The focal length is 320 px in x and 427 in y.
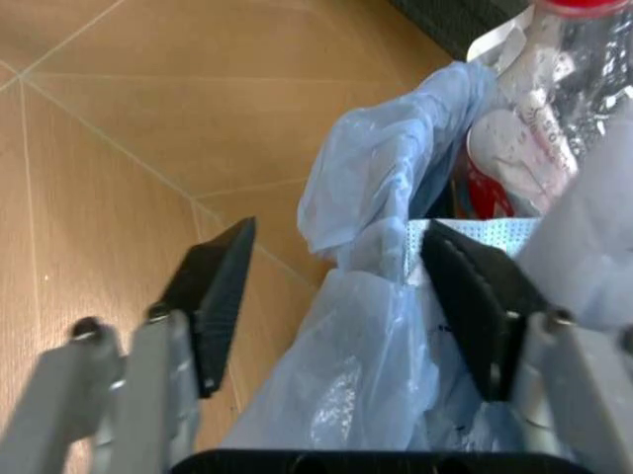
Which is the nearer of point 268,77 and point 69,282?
point 69,282

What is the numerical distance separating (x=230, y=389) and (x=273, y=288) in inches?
3.47

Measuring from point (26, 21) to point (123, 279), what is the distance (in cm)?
25.8

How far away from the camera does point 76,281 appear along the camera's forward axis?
0.274 meters

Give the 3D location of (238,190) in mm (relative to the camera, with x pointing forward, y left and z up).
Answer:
(375, 89, 41)

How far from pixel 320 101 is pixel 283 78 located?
0.202 ft

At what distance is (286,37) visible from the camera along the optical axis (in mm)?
517

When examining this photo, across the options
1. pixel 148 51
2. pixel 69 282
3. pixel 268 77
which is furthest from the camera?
pixel 268 77

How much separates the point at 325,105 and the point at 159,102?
0.233 metres

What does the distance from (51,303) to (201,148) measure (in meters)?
0.186

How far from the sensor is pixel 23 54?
33.4 centimetres

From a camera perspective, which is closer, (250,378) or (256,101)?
(250,378)

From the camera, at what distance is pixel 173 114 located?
14.94 inches

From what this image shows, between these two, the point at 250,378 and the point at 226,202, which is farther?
the point at 226,202

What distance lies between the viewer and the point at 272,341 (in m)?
0.325

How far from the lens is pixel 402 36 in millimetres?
668

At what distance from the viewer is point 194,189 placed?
353 mm

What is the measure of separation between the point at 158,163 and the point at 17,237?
0.425 feet

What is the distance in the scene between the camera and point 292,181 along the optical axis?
41.0 centimetres

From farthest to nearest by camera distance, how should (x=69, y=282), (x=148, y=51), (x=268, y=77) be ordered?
(x=268, y=77), (x=148, y=51), (x=69, y=282)

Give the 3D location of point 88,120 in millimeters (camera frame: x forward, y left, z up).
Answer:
(335, 239, 92)

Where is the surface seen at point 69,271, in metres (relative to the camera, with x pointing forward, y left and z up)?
(0.275, 0.213, -0.023)

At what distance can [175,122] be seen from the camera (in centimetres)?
37.5
